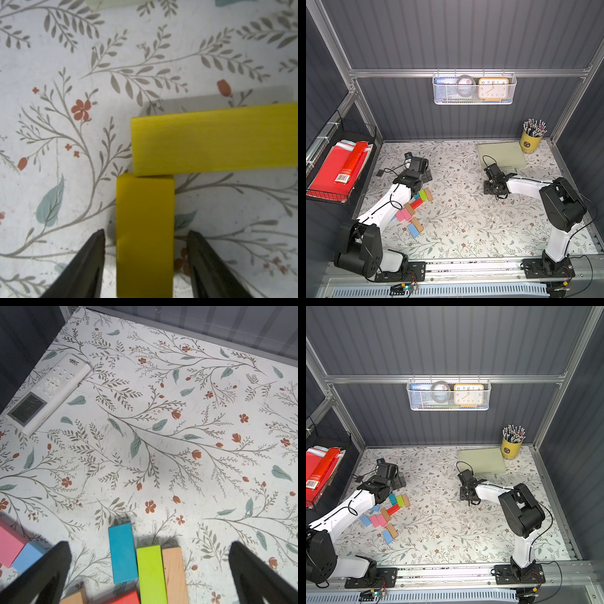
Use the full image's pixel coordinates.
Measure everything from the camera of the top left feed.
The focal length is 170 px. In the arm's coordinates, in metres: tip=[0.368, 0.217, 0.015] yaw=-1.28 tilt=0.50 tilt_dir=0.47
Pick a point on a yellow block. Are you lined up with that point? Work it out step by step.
Yellow block: pixel (145, 206)
Going straight down, the gripper lands at: (149, 241)
Gap right in the image: about -0.001 m
Gap up in the image: about 0.022 m
Image right, in the arm's axes = (cos(yaw), sin(yaw)) = (cos(-1.28), sin(-1.28)) = (0.287, -0.958)
Image up, in the arm's axes = (-sin(yaw), cos(yaw)) = (0.958, 0.287)
Move = gap right * image right + gap up * image up = -0.001 * (0.287, -0.958) + 0.022 * (0.958, 0.287) = (0.021, 0.007) m
Goal = tip + move = (0.368, 0.217) + (0.021, 0.007) = (0.389, 0.224) m
Distance to move = sqrt(0.021^2 + 0.007^2) = 0.022 m
Lined up (within 0.02 m)? 0.022 >= 0.02, so no
